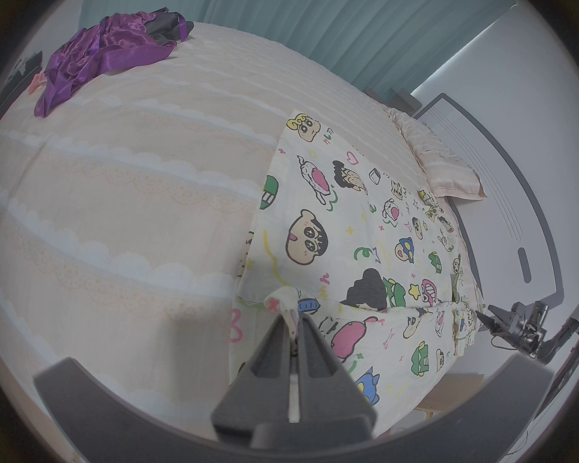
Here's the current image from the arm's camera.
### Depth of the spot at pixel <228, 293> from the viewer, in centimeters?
9.3

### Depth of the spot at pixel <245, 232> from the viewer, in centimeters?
11.3

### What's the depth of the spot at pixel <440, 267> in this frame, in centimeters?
23.8

